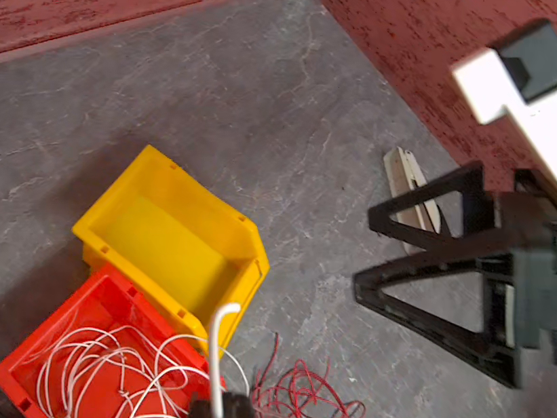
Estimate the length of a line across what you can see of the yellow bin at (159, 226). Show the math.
True size ≈ 11.8 cm
Edge pixels: (144, 293), (216, 197)
Size in the image = √((216 - 144)² + (293 - 197)²) = 120 px
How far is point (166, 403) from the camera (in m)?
0.436
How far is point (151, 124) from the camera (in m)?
0.596
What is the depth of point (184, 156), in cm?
58.6
